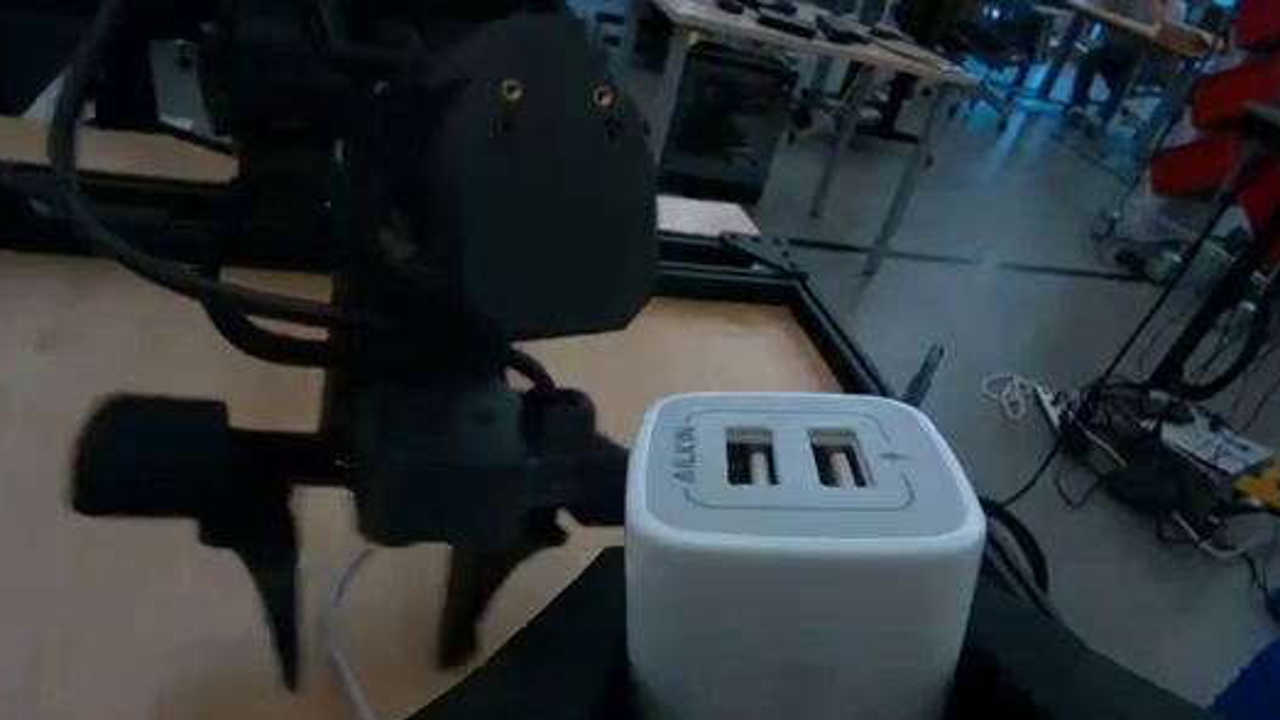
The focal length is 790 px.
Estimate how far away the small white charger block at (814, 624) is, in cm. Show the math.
True span ≈ 3.1 cm
Endpoints: (627, 624), (965, 624)
Span in pixels = 965 - 627 = 338 px
Depth = focal length × true span / span in pixels = 790 × 3.1 / 338 = 7.2 cm
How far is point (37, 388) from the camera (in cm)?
36.8
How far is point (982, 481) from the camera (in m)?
2.08
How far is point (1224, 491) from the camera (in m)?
2.07
